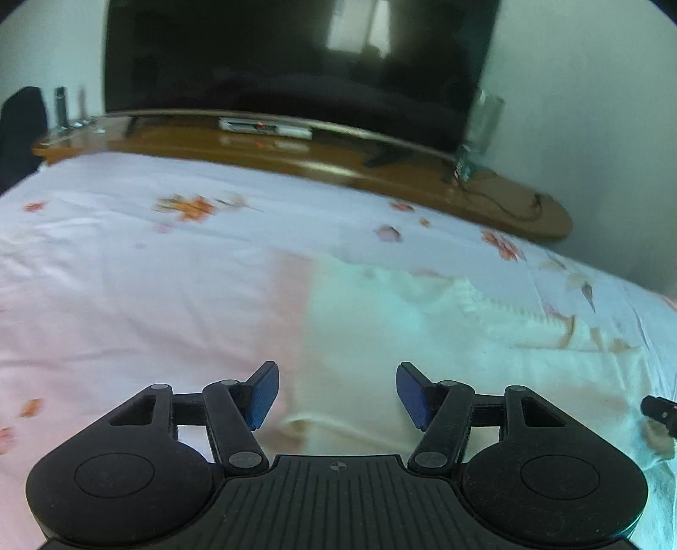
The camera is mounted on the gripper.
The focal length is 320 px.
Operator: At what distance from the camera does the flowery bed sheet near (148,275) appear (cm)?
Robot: 23.2
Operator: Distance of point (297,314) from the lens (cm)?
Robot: 23.7
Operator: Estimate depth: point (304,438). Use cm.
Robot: 16.1
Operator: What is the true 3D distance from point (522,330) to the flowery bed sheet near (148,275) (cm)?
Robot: 34.4
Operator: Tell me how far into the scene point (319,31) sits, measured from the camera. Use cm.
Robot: 59.4
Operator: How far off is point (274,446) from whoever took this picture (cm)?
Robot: 15.8
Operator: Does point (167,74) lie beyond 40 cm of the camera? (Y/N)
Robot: Y
